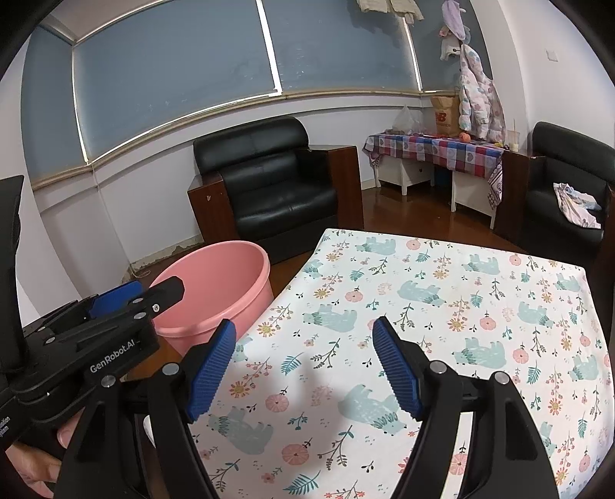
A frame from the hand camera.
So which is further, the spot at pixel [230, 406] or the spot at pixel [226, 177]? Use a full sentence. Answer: In terms of distance to the camera, between the spot at pixel [230, 406] and the spot at pixel [226, 177] the larger belongs to the spot at pixel [226, 177].
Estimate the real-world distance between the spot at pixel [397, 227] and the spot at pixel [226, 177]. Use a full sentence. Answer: The real-world distance between the spot at pixel [397, 227] and the spot at pixel [226, 177] is approximately 1.13 metres.
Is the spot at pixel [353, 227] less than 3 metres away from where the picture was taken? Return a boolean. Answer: true
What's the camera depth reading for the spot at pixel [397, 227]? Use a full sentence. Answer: Measured from the camera, the spot at pixel [397, 227] is 1.44 metres away.
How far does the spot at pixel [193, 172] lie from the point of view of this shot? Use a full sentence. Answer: The z-distance from the camera to the spot at pixel [193, 172] is 1.51 metres.
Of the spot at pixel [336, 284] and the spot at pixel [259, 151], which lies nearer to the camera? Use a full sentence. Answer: Comparing the spot at pixel [336, 284] and the spot at pixel [259, 151], the smaller distance from the camera belongs to the spot at pixel [336, 284].
